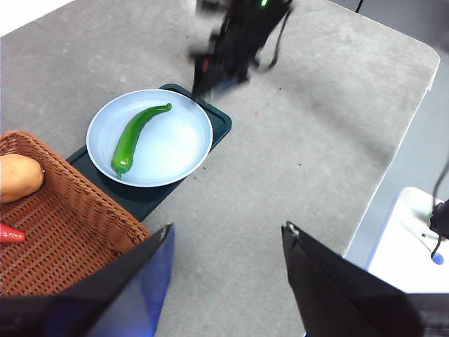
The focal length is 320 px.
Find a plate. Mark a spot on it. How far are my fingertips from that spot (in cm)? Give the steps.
Where the fingertips would meet: pixel (232, 245), depth ≈ 12.3 cm
Plate: pixel (175, 140), depth ≈ 55.5 cm
Forward = object depth - fingertip depth = 55.5 - 12.3 = 43.2 cm
Right of the fingertips ≈ -9.5 cm
Down from the fingertips ≈ -7.9 cm
Total distance = sqrt(forward^2 + right^2 + down^2) = sqrt(43.2^2 + (-9.5)^2 + (-7.9)^2) = 44.9 cm
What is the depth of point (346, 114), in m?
0.632
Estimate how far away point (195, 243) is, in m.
0.460
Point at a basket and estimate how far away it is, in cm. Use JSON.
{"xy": [77, 229], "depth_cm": 44.3}
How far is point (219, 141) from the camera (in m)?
0.566
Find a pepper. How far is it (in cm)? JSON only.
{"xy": [123, 154], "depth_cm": 49.9}
